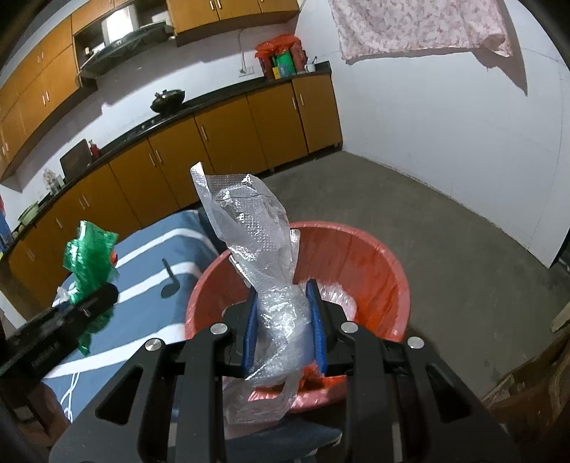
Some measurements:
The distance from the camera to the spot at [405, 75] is 88.0 centimetres.
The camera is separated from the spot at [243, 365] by 6.2 centimetres.
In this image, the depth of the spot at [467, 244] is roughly 76.1 centimetres.
